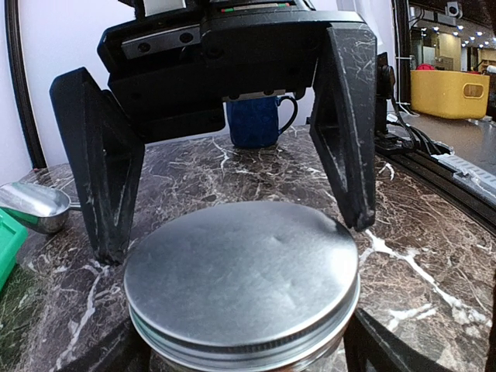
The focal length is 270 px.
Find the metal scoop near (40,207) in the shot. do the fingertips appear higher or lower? lower
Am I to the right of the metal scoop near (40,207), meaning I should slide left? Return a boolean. true
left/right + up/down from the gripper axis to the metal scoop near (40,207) 22.9 centimetres to the left; 3.1 centimetres down
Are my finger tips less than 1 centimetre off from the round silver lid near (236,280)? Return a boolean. false
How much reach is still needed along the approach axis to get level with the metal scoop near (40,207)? ~14.5 centimetres
